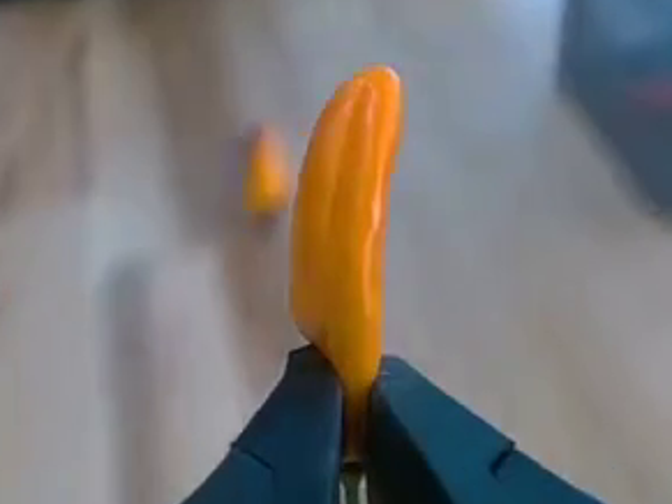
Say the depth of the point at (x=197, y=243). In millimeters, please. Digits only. 296
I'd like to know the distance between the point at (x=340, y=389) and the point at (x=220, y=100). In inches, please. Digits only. 11
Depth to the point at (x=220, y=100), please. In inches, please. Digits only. 14
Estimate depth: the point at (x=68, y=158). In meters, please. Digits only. 0.33
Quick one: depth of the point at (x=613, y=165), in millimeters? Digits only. 328
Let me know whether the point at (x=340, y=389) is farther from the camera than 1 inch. yep
